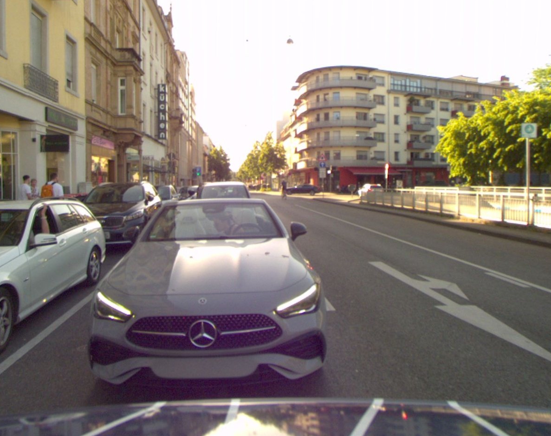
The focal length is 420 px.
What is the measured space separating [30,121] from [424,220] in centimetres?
1512

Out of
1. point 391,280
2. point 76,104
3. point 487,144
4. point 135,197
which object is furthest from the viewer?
point 487,144

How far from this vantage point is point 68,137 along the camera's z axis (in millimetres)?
16655

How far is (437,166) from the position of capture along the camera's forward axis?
233 feet

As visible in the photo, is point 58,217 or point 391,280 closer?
point 58,217

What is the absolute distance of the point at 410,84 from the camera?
66.5 metres

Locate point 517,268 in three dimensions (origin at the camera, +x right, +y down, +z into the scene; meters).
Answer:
(4.63, 0.94, 8.81)

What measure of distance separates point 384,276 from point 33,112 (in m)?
12.3

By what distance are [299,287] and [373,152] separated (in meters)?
63.0

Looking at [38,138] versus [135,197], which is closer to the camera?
[135,197]

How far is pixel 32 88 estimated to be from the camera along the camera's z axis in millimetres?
13082

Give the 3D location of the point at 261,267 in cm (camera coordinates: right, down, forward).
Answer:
(-15, 43, 377)

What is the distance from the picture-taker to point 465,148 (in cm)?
3371

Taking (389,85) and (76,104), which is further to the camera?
(389,85)

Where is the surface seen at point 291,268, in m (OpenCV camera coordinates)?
(0.12, 0.45, 3.88)

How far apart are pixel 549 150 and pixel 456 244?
68.5 ft

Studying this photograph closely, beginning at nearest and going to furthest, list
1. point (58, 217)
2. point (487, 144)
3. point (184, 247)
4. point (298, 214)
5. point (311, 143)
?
point (184, 247), point (58, 217), point (298, 214), point (487, 144), point (311, 143)

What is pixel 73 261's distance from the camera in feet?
18.4

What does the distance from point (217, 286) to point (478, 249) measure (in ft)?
31.2

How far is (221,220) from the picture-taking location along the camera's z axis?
471 cm

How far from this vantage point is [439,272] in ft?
26.3

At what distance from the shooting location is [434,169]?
70599 mm

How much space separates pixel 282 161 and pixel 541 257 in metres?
70.2
